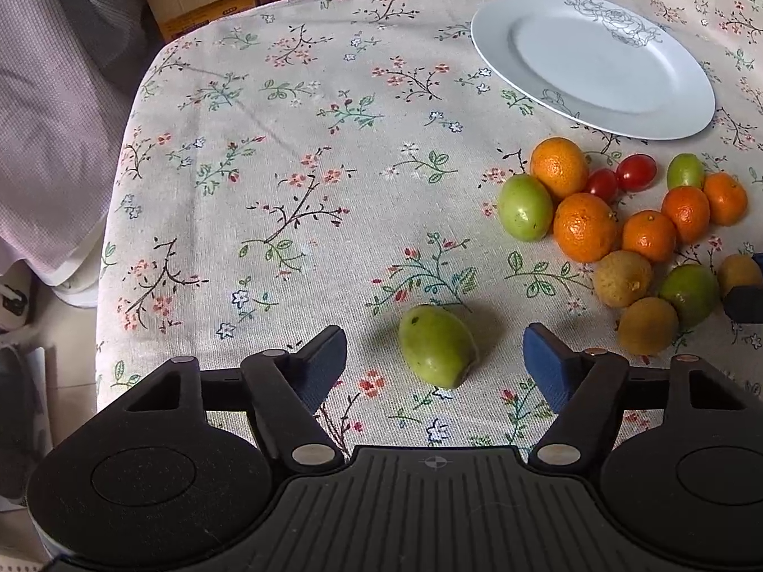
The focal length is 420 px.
Q1. Taking the flowered cloth at pixel column 319, row 154 as the fixed target, in which direction, right or left, must the green fruit at pixel column 437, row 347 travel within the frame?
A1. left

Q2. Would a 7 cm gap between the fingers be too small for the green fruit at pixel column 437, row 347?
A2. no

Q3. On the screen, to get to the green fruit at pixel column 437, row 347, which vertical direction does the flowered cloth at pixel column 319, row 154 need to take?
A3. down

Q4. Which is true of the flowered cloth at pixel column 319, row 154 compared with the green fruit at pixel column 437, row 347: it is farther from the camera, or it is closer to the camera?
A4. farther

